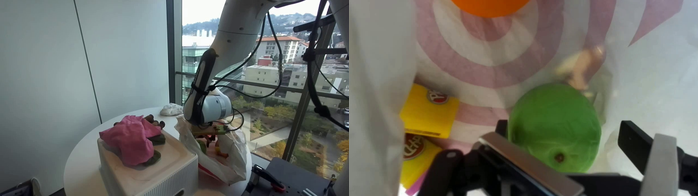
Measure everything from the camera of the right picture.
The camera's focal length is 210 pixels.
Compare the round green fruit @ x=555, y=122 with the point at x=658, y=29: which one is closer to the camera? The round green fruit @ x=555, y=122
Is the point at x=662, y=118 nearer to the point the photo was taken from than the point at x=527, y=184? No
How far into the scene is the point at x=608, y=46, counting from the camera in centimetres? ~17.7 cm
